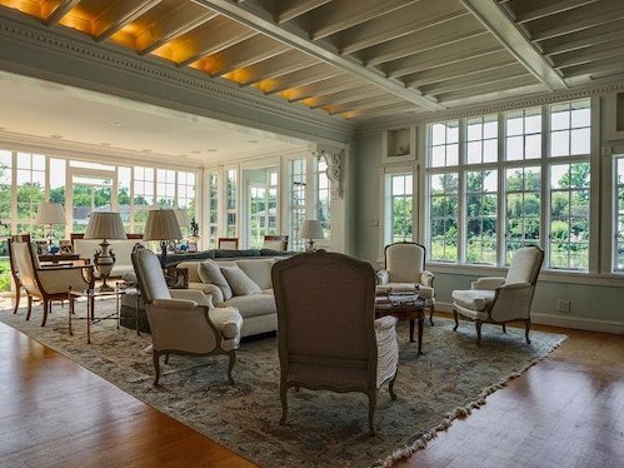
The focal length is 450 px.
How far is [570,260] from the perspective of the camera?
18.7 feet

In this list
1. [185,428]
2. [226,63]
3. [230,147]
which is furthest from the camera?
[230,147]

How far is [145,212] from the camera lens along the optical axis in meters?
9.98

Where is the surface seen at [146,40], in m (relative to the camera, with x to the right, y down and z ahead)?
(-1.57, -1.84, 4.32)

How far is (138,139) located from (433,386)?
7009 mm

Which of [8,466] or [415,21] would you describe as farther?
[415,21]

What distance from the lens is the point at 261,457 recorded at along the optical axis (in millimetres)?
2328

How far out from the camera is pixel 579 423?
9.08 ft

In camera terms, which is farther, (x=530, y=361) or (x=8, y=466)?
(x=530, y=361)

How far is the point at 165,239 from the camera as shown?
447 centimetres

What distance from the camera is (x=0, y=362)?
13.2 feet

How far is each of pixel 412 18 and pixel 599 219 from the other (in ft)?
11.4

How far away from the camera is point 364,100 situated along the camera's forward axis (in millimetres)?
6321

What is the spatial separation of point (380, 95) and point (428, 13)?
90.7 inches

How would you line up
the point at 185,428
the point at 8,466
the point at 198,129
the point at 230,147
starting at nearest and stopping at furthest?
the point at 8,466
the point at 185,428
the point at 198,129
the point at 230,147

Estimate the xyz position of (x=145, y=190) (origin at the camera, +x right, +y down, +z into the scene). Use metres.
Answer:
(-3.66, -0.95, 9.99)

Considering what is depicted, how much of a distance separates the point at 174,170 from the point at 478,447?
30.9ft

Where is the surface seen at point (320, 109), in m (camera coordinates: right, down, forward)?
(0.13, -1.84, 6.69)

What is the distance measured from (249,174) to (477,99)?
17.3 ft

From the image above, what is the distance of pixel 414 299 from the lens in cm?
428

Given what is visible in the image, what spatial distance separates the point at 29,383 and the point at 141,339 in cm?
134

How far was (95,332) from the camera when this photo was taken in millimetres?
5141

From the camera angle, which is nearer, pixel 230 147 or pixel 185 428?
pixel 185 428
